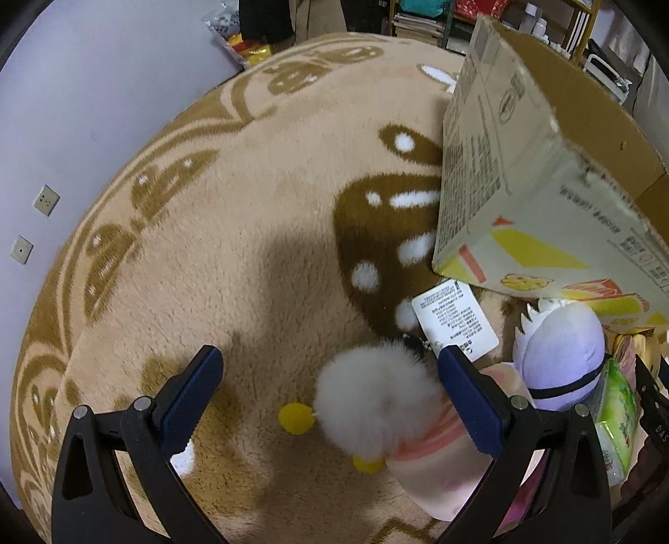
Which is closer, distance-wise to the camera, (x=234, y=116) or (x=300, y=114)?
(x=300, y=114)

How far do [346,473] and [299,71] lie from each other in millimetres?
387

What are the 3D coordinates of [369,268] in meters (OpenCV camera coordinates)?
(0.020, -0.002, 0.145)

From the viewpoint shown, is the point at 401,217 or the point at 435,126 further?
the point at 435,126

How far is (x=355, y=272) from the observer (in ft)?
0.476

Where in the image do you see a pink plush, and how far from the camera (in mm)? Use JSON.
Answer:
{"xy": [444, 470], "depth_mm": 73}

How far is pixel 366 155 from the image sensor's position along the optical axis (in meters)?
0.172

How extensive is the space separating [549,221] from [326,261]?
0.376ft

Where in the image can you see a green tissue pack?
[616,424]

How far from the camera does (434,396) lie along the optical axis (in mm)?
96

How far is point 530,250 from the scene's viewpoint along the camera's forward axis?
0.278ft

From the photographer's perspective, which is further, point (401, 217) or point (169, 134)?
point (169, 134)

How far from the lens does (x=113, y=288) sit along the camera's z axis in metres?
0.141

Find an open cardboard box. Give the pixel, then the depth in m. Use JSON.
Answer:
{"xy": [515, 176], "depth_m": 0.061}

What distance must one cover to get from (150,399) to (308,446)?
88 millimetres

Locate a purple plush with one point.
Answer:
(561, 356)

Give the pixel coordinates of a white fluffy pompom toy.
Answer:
(376, 399)

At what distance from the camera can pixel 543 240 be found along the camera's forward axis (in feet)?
0.245

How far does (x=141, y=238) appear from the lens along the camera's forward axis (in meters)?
0.154

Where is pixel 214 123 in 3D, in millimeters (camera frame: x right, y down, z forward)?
(-123, -154, 216)

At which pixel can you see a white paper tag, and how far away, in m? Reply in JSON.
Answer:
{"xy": [454, 319], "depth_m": 0.141}

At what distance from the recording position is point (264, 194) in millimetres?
164
